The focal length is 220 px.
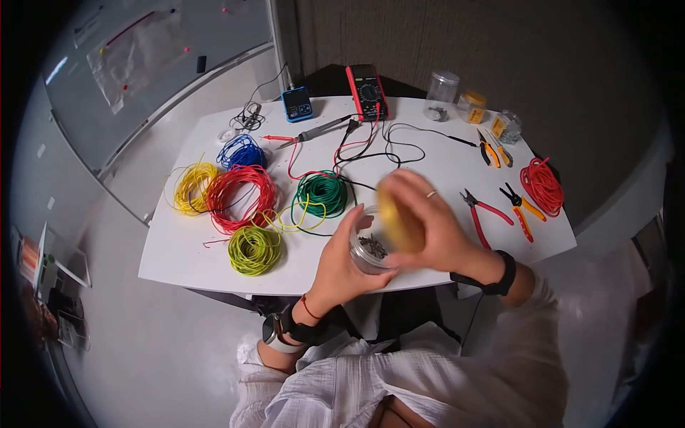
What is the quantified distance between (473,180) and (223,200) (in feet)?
1.896

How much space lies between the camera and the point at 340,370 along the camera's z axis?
22.7 centimetres

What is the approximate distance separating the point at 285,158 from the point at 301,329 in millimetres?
373

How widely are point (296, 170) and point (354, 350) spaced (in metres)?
0.404

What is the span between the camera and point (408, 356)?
23.6cm

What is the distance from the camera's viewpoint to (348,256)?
0.883 feet

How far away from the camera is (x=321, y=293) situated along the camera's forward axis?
0.269 metres

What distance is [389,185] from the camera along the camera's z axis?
0.638 ft

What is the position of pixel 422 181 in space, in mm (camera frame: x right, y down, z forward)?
(84, -34, 229)

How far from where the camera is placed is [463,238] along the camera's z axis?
218 millimetres

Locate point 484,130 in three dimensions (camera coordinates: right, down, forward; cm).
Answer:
(44.6, -26.3, 56.8)

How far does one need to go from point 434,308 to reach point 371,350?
312mm

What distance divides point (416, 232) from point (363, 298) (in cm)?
92.1

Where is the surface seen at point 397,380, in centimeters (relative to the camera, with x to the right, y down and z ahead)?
(6.2, 19.9, 19.7)

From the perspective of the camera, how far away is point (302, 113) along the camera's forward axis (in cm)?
54.6

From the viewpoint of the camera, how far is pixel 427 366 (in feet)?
0.690

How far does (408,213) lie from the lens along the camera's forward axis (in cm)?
20.6
